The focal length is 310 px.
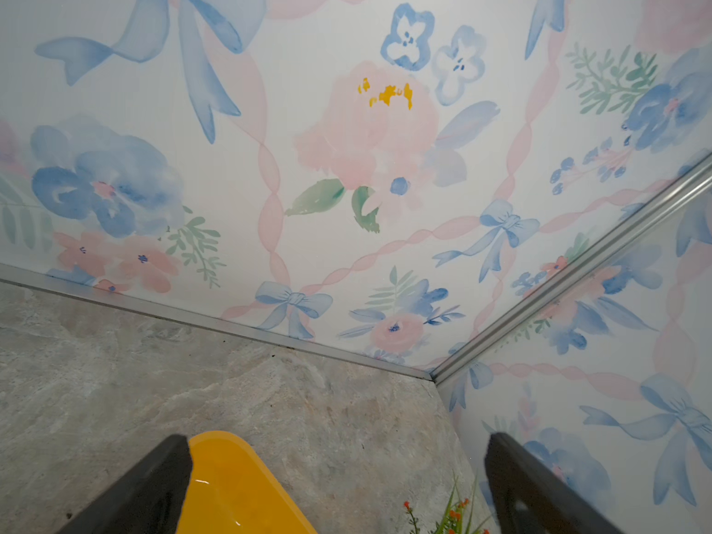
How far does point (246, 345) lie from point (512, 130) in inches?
19.92

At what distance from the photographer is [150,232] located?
39.2 centimetres

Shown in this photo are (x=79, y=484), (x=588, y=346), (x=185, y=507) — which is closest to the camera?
(x=79, y=484)

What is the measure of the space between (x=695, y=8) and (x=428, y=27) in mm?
363

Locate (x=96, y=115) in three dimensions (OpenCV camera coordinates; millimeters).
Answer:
(-266, -145, 303)

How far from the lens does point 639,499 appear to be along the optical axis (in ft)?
1.723

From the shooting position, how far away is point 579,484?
584 millimetres

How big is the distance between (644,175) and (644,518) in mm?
538

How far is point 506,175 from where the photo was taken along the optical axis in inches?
19.74

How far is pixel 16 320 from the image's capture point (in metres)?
0.322

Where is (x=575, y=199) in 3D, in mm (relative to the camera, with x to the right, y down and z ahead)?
(391, -114, 577)

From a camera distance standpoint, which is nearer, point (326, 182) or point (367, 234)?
point (326, 182)

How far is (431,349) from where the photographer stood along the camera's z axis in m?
0.779

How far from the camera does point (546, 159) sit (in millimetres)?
504

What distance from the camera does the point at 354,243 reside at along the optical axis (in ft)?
1.644

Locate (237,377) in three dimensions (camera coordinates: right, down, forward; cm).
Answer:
(-17.8, 15.5, 45.3)

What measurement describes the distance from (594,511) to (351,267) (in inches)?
18.65

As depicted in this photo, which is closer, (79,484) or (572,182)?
(79,484)

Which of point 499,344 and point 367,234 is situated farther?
point 499,344

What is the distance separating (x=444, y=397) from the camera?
83.8cm

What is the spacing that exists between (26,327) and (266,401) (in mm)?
296

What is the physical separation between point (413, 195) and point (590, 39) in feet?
0.893

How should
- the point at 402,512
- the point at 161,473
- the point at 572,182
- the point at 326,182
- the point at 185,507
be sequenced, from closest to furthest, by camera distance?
the point at 161,473, the point at 185,507, the point at 326,182, the point at 402,512, the point at 572,182
